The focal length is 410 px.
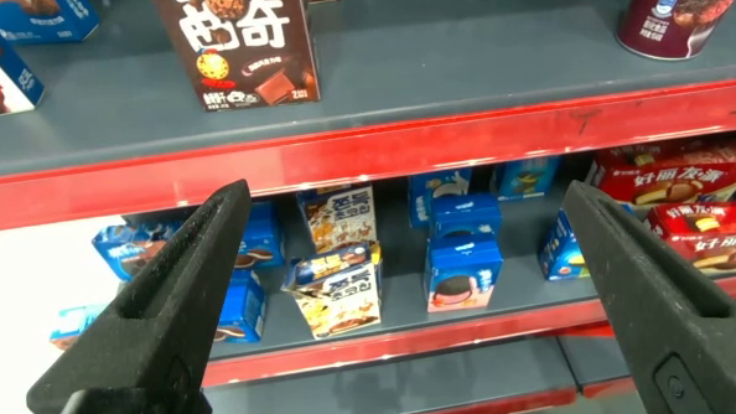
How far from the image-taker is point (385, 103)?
0.993ft

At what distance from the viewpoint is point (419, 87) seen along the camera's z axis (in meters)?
0.31

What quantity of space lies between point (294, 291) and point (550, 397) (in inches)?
30.31

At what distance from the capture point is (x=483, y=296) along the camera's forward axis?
596 millimetres

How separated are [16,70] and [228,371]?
0.45m

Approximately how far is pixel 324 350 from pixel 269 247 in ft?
0.60

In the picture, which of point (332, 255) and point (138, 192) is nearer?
point (138, 192)

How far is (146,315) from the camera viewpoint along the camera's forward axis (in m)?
0.08

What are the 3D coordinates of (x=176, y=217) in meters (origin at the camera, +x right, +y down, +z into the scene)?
(-0.309, 0.017, 0.657)

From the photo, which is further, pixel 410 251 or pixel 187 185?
pixel 410 251

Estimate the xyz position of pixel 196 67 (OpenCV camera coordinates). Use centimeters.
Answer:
(-11.8, -9.6, 28.3)

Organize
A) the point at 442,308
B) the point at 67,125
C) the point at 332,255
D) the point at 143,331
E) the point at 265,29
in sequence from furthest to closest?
the point at 442,308, the point at 332,255, the point at 67,125, the point at 265,29, the point at 143,331

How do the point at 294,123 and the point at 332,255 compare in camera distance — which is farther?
the point at 332,255

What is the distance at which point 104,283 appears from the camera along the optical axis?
0.68 meters

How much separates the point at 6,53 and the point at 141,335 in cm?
35.8

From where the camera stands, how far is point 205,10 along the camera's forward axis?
25.4 centimetres

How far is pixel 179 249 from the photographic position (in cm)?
9.4

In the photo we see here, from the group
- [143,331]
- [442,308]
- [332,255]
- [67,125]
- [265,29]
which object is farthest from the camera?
[442,308]

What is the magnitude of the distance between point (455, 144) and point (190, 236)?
24.0cm

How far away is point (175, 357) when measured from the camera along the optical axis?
0.256 ft

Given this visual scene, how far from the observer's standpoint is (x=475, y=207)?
1.956 feet

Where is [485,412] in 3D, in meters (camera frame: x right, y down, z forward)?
(0.279, 0.488, 0.937)

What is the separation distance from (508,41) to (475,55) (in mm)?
37
